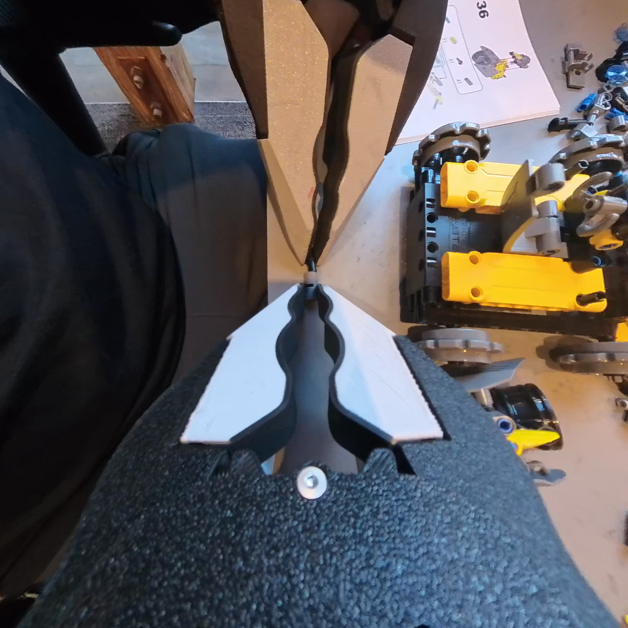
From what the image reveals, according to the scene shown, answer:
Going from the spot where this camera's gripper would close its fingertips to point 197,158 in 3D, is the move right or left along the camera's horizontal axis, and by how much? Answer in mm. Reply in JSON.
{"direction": "left", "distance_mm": 125}

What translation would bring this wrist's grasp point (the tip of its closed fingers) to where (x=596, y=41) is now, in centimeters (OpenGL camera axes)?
(21.4, 19.2, -4.6)

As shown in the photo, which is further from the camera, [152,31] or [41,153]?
[152,31]

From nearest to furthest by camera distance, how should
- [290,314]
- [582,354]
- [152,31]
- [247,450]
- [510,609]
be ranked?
1. [510,609]
2. [247,450]
3. [290,314]
4. [582,354]
5. [152,31]

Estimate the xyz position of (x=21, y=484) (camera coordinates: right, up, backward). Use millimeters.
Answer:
(-172, -100, -155)

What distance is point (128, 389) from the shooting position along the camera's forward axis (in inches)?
7.66

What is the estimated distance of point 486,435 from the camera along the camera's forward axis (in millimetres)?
65

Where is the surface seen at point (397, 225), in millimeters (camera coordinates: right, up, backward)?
(53, 56, -168)

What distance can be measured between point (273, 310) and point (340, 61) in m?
0.114

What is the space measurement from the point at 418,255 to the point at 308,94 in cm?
8.7

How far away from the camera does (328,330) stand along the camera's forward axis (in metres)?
0.105

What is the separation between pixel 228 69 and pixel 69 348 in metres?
1.283

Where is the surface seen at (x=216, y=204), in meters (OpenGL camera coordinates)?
(-0.099, 0.112, -0.269)

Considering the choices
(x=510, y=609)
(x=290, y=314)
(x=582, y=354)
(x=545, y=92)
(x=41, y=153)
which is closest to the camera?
(x=510, y=609)

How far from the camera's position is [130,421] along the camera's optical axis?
0.205 meters

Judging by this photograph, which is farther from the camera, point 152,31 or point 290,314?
point 152,31

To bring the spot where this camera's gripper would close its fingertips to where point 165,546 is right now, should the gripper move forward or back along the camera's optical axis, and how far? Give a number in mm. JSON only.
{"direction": "back", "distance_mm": 110}

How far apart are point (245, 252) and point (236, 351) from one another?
200mm

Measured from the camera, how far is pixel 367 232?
6.55 inches

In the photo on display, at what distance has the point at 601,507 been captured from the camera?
0.140 metres

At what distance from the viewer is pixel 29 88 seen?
257mm

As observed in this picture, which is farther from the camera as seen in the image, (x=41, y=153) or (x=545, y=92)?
(x=545, y=92)

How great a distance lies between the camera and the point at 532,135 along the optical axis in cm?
18.3

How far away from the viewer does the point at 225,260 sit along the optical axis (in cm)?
26.2

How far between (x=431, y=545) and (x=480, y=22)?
1.025 ft

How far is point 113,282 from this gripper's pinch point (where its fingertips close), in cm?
14.3

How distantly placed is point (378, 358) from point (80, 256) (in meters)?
0.189
